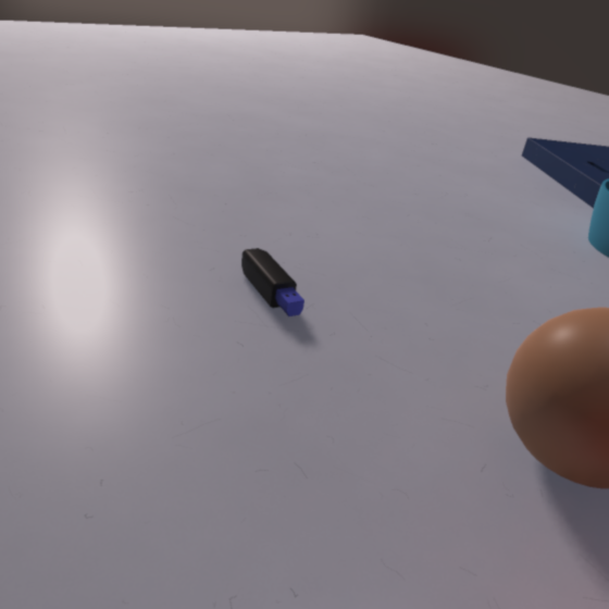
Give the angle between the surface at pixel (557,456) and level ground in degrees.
71
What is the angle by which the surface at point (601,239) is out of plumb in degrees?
11
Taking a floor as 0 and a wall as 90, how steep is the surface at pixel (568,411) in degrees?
77
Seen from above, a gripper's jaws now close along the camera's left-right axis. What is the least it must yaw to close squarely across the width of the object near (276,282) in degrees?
32
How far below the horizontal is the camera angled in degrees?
31
